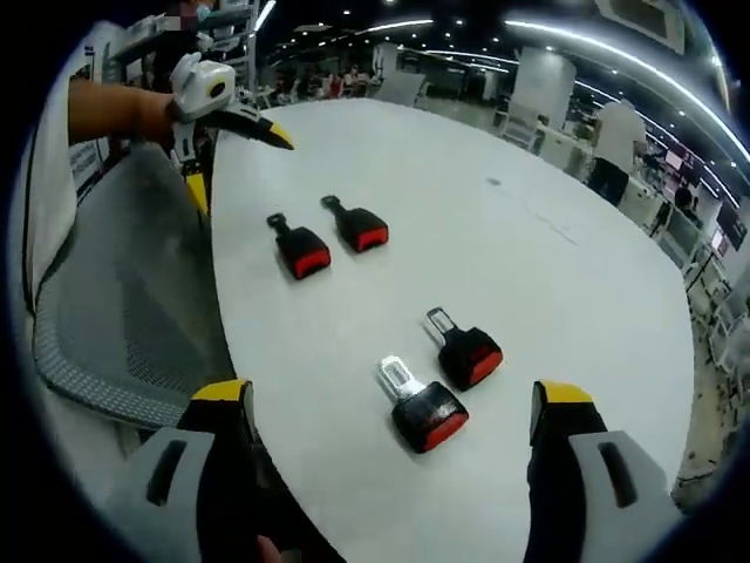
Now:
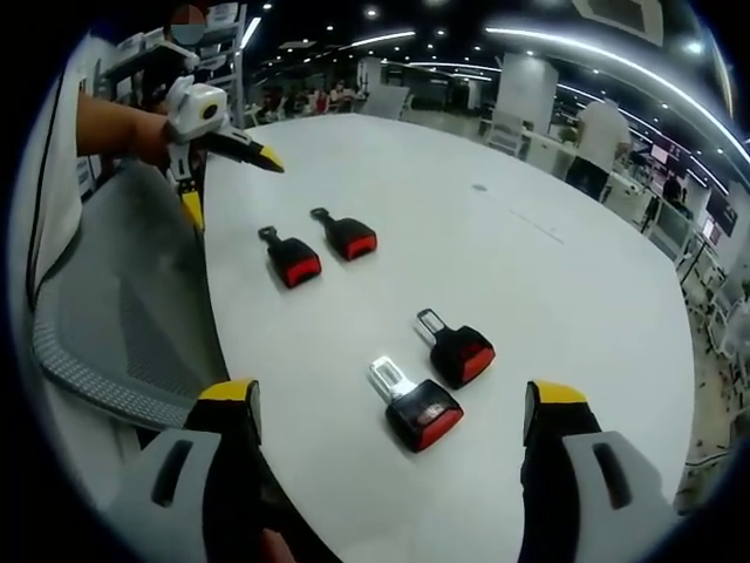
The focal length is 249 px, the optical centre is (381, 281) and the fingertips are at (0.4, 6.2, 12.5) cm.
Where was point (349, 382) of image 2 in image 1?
[355, 382]
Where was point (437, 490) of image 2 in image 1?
[441, 492]
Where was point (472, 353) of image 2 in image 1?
[481, 356]
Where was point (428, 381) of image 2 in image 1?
[435, 383]
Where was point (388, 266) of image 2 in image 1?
[398, 260]
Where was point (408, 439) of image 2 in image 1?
[413, 440]
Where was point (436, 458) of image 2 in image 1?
[440, 460]
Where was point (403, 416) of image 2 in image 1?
[410, 417]
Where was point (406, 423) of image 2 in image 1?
[412, 424]
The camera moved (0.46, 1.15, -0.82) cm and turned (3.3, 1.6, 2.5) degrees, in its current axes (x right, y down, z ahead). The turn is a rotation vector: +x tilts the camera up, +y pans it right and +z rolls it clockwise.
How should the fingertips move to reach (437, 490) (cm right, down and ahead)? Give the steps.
Same point in image 1: (441, 492)
Lens distortion: too large to triangulate
Depth by eye ~ 15.1 cm
Right of the camera ~ 4.7 cm
Down from the camera ~ 17.7 cm
From the fingertips = (right, down, depth) - fingertips = (4.7, 17.7, 15.1) - (0.4, 6.2, 12.5) = (4.3, 11.5, 2.6) cm
Is that point where the fingertips would close? no
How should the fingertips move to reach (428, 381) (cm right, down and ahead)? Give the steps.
Same point in image 1: (435, 383)
Lens distortion: too large to triangulate
Depth by eye ~ 20.8 cm
Right of the camera ~ 4.2 cm
Down from the camera ~ 9.0 cm
From the fingertips = (right, down, depth) - fingertips = (4.2, 9.0, 20.8) - (0.4, 6.2, 12.5) = (3.8, 2.8, 8.3) cm
Is that point where the fingertips would close? no
